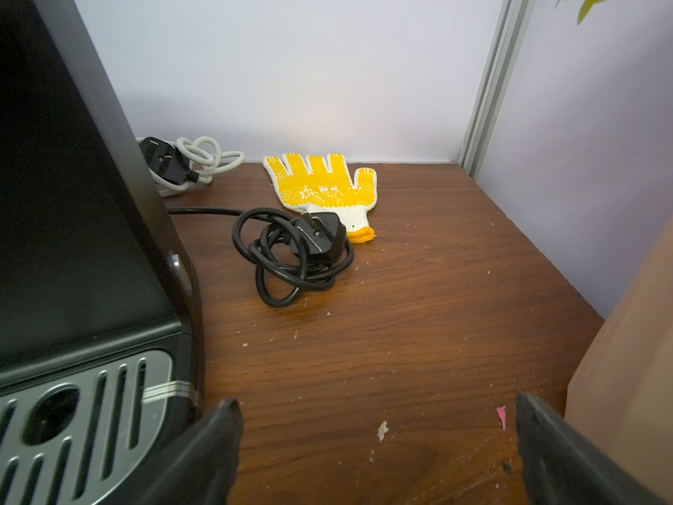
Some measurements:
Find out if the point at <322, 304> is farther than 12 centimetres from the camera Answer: yes
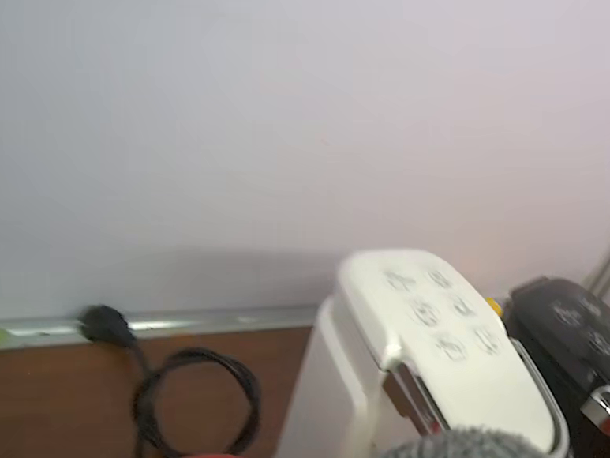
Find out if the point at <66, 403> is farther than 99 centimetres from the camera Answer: no
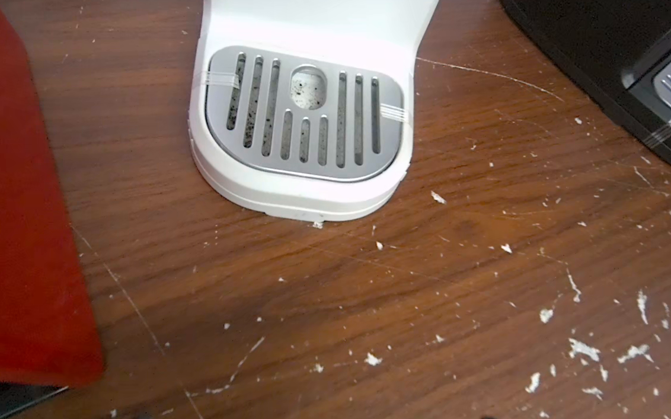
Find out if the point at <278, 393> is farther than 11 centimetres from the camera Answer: yes
